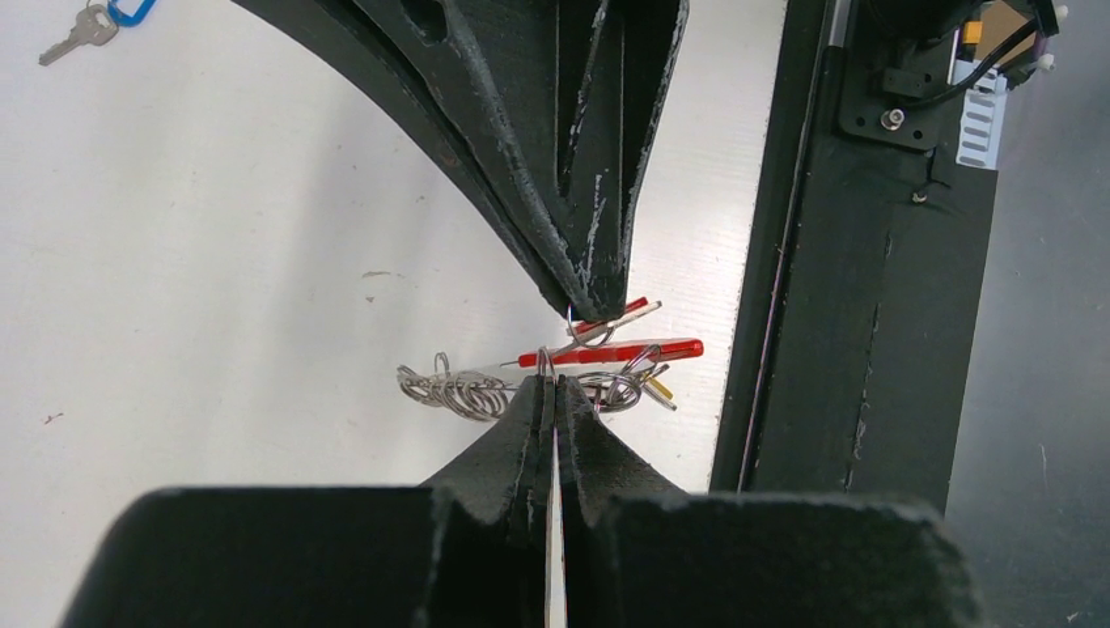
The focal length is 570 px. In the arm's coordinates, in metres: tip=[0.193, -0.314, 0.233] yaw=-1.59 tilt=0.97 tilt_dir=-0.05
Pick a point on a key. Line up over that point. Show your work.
Key: at (94, 29)
Where the gripper would land: (547, 379)
Error right in the image ≈ -0.295 m
Error up in the image ≈ 0.224 m
Image right, in the arm's axes = (cos(yaw), sin(yaw)) = (cos(-1.59), sin(-1.59)) = (-0.019, -1.000)
Image up, in the arm's axes = (-sin(yaw), cos(yaw)) = (1.000, -0.019)
Move = error right · image right + error up · image up = -0.295 · (-0.019, -1.000) + 0.224 · (1.000, -0.019) = (0.230, 0.291) m
New position = tip + move = (0.193, -0.314) + (0.230, 0.291) = (0.423, -0.023) m
Distance to move = √(0.230² + 0.291²) = 0.371 m
Lined up to begin with (within 0.02 m)? 0.371 ≥ 0.02, so no
